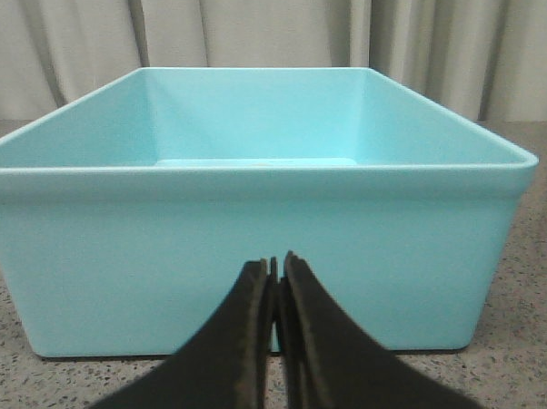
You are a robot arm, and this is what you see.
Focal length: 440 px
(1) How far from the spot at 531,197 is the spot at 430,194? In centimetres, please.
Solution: 27.2cm
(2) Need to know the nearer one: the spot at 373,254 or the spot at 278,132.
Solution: the spot at 373,254
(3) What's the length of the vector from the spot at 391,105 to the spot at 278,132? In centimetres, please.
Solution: 14.6cm
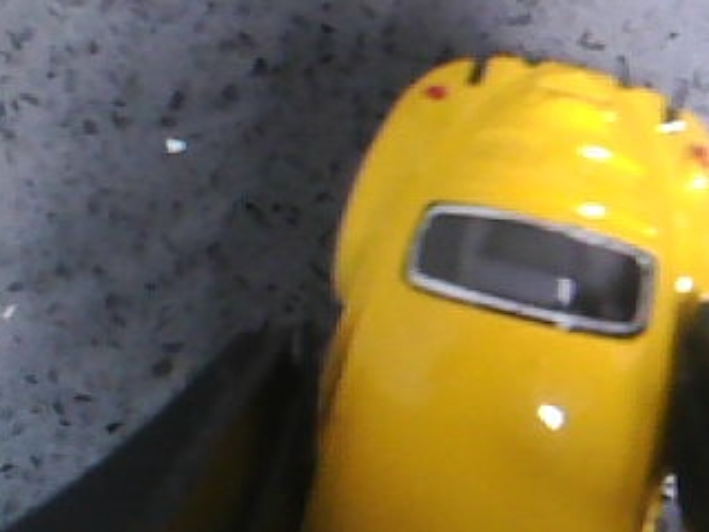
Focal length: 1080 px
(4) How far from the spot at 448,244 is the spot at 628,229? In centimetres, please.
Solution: 1.9cm
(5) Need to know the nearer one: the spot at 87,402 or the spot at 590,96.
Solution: the spot at 590,96
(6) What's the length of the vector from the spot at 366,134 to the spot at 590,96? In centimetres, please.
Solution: 3.6cm
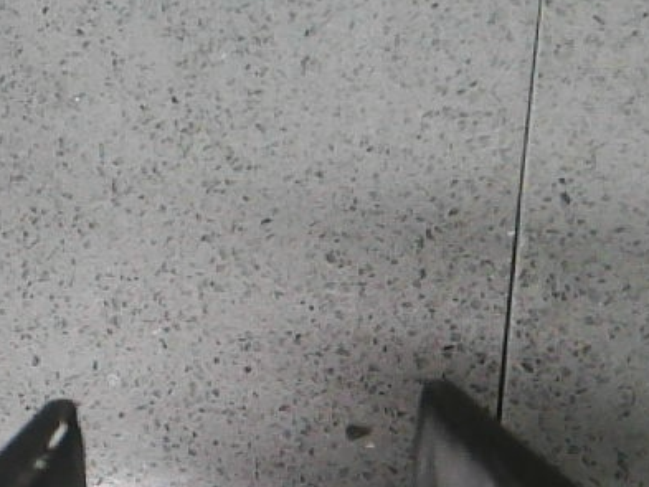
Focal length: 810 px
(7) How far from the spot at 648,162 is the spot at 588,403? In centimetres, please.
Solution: 7.9cm
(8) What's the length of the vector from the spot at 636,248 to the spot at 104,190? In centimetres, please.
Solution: 17.3cm
